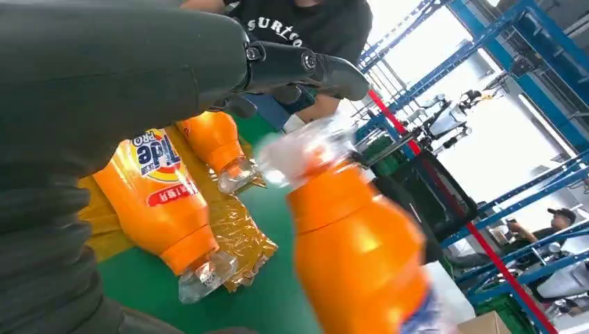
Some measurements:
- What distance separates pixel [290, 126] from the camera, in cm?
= 79.9
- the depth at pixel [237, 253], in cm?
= 37.5
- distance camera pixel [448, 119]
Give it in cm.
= 315.6
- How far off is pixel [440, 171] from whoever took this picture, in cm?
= 151.1
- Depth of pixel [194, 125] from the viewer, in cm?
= 39.4
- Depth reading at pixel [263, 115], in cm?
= 70.5
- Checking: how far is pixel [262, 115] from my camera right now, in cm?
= 70.5
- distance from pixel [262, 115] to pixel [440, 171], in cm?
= 114.7
